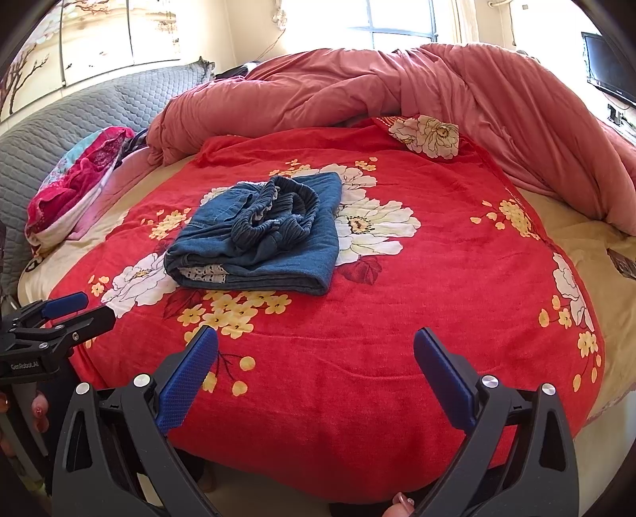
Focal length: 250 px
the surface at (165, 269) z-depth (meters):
0.236
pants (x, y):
(262, 238)
